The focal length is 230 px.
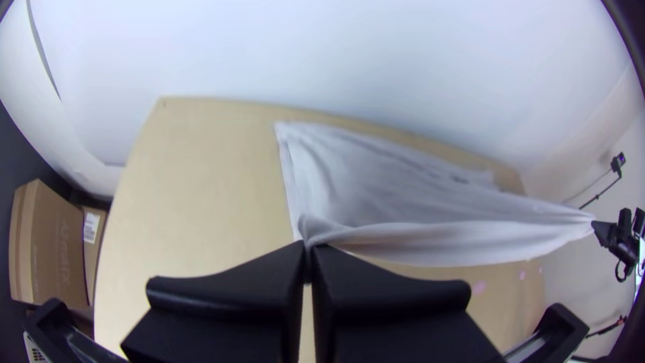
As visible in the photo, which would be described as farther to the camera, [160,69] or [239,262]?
[160,69]

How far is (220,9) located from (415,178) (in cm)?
49.6

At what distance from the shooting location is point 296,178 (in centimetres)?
39.5

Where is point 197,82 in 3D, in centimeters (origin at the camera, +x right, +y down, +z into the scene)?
(-22.9, -21.2, 41.1)

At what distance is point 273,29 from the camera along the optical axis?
327 millimetres

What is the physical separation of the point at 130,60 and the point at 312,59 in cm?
38.3

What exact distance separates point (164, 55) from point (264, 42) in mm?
204

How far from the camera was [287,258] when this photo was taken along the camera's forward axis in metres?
0.08

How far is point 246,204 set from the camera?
1.171ft

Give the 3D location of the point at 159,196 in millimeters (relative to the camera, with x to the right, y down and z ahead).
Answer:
(-243, 20, 326)

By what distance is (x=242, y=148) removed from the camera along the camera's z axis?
1.324ft

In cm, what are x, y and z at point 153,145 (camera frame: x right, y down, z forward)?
(-29.0, -7.3, 36.4)

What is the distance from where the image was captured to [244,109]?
44.8 cm

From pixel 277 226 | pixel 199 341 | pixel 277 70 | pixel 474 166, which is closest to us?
pixel 199 341

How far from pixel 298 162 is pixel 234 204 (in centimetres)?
13.5

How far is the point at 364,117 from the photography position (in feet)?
1.74

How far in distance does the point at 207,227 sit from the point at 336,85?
364 millimetres

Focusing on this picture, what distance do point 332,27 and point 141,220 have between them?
0.45 m

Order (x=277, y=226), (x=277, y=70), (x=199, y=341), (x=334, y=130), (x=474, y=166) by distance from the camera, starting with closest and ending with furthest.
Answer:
(x=199, y=341)
(x=277, y=226)
(x=277, y=70)
(x=334, y=130)
(x=474, y=166)

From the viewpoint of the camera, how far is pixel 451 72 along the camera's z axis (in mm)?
389

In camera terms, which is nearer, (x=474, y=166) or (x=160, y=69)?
(x=160, y=69)

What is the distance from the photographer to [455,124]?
1.747 ft

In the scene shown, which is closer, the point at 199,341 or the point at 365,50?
the point at 199,341
